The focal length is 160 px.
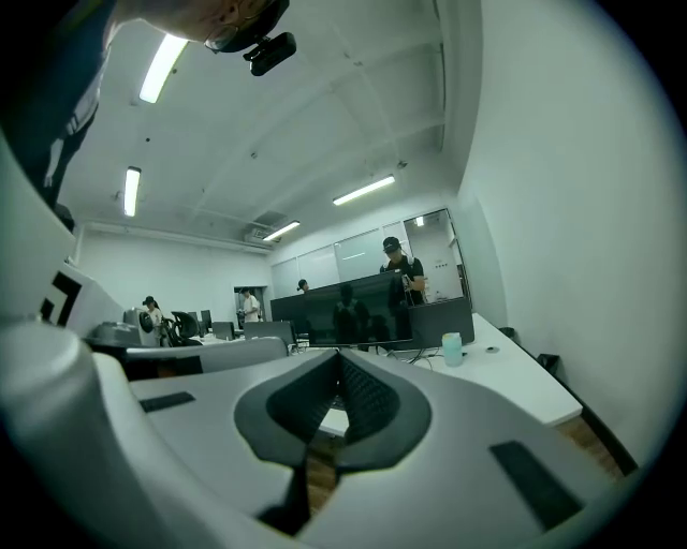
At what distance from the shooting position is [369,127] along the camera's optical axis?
2042mm

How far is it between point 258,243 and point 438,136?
5.208m

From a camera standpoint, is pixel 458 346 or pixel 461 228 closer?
pixel 458 346

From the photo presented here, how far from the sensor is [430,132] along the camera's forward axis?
86.43 inches

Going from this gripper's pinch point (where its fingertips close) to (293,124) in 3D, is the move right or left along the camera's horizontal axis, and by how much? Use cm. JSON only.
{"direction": "left", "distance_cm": 70.4}

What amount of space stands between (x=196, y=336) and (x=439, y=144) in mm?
5811

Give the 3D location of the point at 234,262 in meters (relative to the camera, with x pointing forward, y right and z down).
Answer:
(4.131, -3.114, -0.278)

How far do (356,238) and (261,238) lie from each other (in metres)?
2.646

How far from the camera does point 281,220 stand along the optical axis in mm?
4494

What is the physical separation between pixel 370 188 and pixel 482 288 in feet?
8.512

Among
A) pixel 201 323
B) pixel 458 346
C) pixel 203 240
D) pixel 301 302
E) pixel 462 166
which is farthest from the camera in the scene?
pixel 203 240

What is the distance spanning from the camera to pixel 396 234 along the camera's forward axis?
123.23 inches

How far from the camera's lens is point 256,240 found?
4.375 meters

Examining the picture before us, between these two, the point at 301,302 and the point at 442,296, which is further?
the point at 442,296

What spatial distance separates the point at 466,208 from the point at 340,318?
2.803m

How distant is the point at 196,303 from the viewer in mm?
3107

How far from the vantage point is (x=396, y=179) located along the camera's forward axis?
3079 millimetres

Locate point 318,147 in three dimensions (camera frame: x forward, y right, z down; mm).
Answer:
(2332, -422, -2115)

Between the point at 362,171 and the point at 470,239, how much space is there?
251.8 cm

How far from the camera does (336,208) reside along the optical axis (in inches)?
147.20

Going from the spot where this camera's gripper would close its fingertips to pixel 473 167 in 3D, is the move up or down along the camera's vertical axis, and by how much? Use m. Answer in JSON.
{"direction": "up", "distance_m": 1.369}

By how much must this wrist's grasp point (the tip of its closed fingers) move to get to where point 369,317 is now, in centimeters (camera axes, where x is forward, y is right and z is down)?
(70.3, 14.4, 18.5)

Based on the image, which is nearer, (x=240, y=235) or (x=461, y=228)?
(x=461, y=228)

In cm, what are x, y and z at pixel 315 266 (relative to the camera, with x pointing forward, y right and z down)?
(405.4, -71.3, -13.7)

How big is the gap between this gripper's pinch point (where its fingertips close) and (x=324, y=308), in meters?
0.856

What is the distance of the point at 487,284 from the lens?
202.0cm

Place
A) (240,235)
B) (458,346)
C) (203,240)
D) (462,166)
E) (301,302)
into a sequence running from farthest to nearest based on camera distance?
(240,235) → (203,240) → (462,166) → (301,302) → (458,346)
